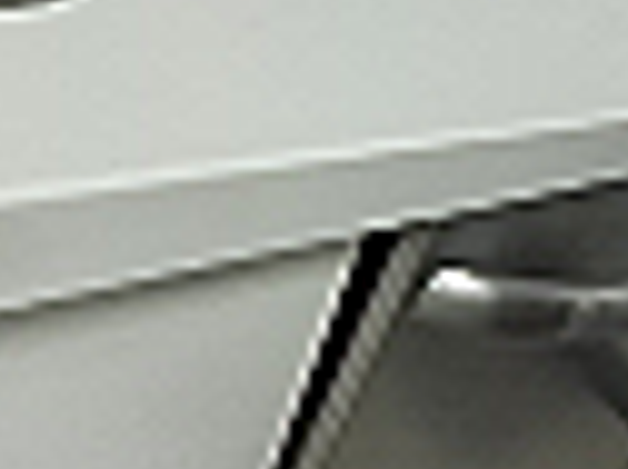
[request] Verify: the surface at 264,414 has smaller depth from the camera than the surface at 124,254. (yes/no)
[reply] No
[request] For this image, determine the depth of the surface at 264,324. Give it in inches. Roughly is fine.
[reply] The depth is 16 in.
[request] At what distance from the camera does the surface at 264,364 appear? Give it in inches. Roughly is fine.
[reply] Maybe 16 in.
